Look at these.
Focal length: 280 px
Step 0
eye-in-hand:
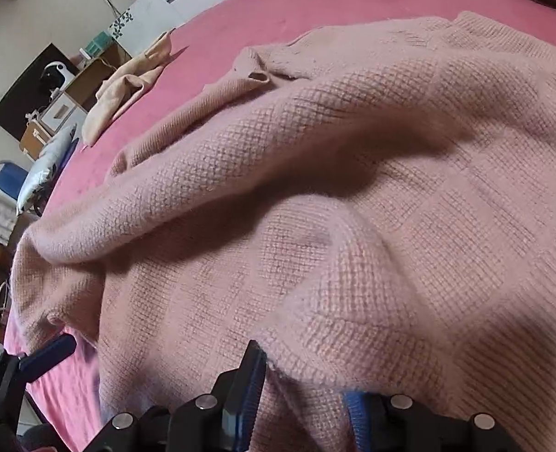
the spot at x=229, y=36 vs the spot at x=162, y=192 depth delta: 31.4 centimetres.
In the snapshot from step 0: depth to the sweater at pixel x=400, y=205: 14.9 centimetres.
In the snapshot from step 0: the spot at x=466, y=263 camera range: 11.6 centimetres.
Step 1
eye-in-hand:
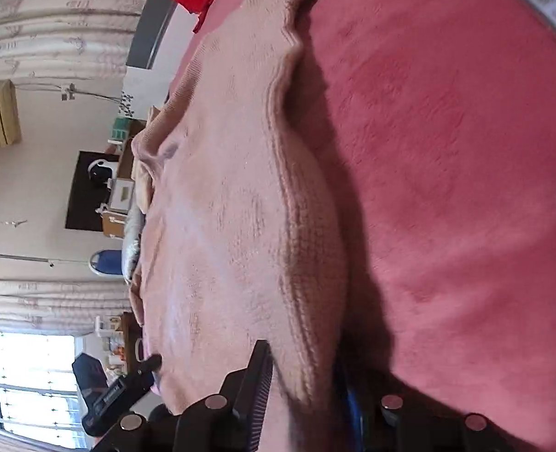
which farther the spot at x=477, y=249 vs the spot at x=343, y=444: The spot at x=343, y=444.
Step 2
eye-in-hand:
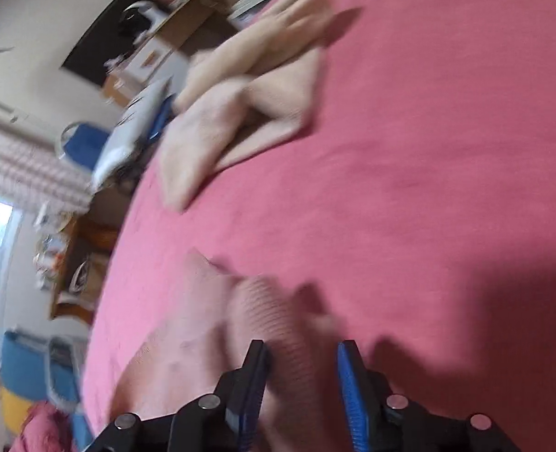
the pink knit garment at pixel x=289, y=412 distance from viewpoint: 10.6 centimetres.
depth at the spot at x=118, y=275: 47.8 centimetres.
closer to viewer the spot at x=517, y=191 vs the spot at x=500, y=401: The spot at x=500, y=401.
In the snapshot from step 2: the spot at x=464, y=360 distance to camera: 9.8 centimetres.
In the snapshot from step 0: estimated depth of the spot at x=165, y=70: 58.1 centimetres.
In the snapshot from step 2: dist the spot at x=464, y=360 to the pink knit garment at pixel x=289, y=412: 8.5 centimetres.
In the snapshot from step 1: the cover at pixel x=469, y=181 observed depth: 7.2 centimetres.
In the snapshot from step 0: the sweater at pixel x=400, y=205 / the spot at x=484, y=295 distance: 6.8 centimetres.
